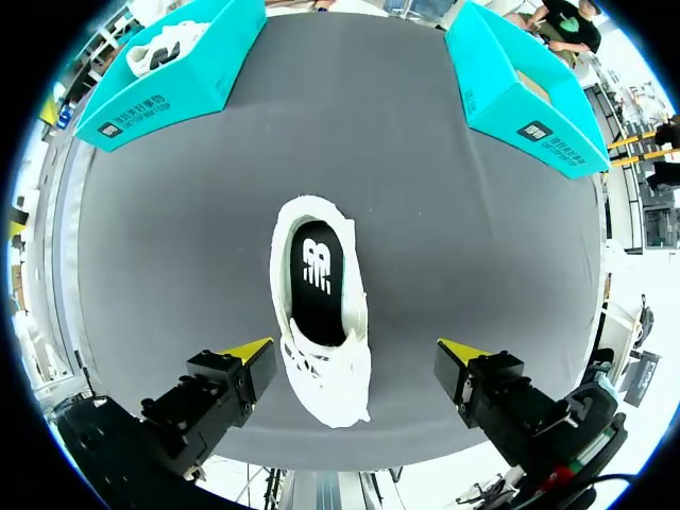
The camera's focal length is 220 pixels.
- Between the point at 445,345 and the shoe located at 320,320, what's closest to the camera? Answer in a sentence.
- That would be the point at 445,345.
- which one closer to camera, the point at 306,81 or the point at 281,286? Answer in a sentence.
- The point at 281,286 is closest.
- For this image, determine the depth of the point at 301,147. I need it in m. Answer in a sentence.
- Its depth is about 0.267 meters.
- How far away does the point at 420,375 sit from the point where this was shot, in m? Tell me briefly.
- 0.302 meters.
